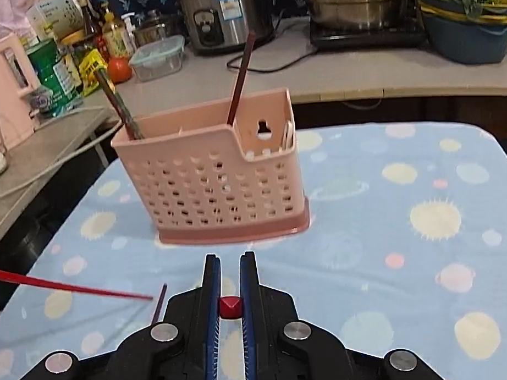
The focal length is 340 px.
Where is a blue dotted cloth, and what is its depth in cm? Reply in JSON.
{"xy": [426, 249], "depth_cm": 30.0}
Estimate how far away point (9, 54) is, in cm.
63.3
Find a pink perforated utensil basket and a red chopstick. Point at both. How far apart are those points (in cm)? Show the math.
Pink perforated utensil basket: pixel (209, 180), depth ≈ 34.2 cm
Red chopstick: pixel (102, 292), depth ≈ 36.9 cm
Gap in the image plane ≈ 18.6 cm
Depth gap = 36.9 - 34.2 = 2.7 cm
Straight-line distance = sqrt(gap in the image plane^2 + depth gap^2) = sqrt(18.6^2 + 2.7^2) = 18.8 cm
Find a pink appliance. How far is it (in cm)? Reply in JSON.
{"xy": [1, 76], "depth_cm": 62.5}
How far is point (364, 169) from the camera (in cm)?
42.8
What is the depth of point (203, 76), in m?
0.781
